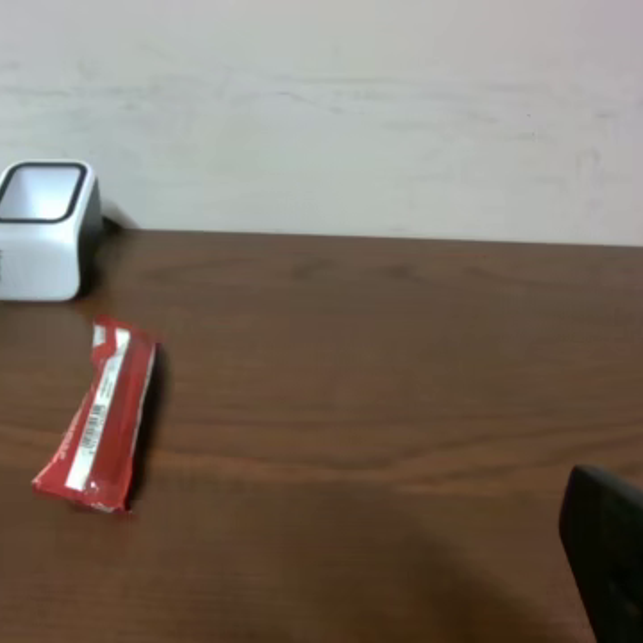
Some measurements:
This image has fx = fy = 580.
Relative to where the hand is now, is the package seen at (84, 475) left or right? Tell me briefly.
Left, that's it.
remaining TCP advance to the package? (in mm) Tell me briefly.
157 millimeters or so.
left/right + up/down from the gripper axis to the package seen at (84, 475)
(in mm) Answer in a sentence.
Move the gripper 86 millimeters left and 120 millimeters down.
